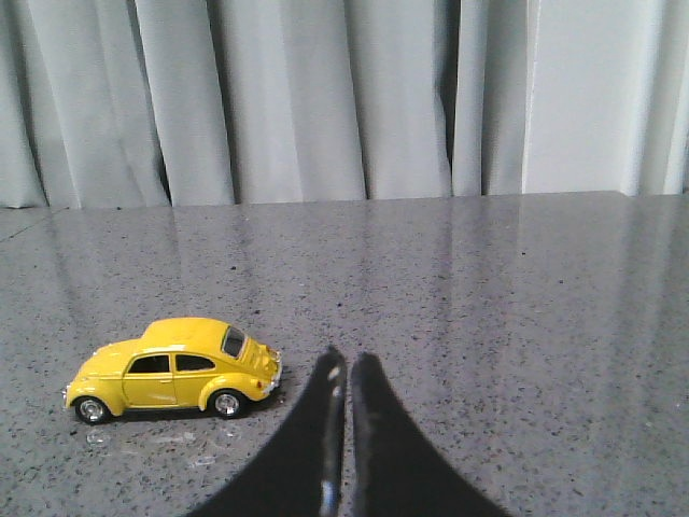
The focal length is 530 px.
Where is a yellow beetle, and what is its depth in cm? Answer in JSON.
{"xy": [199, 363], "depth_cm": 26.2}
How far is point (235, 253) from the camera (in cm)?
49.4
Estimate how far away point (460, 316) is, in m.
0.361
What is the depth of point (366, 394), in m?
0.093
